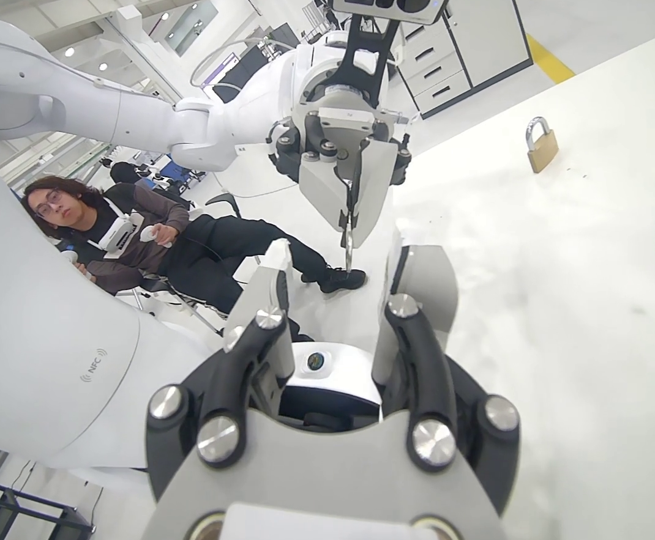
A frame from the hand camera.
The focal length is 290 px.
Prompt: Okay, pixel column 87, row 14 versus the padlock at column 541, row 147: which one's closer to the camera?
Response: padlock at column 541, row 147

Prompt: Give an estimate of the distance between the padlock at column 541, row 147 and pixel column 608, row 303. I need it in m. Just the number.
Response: 0.211

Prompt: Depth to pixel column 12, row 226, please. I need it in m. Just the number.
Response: 0.267

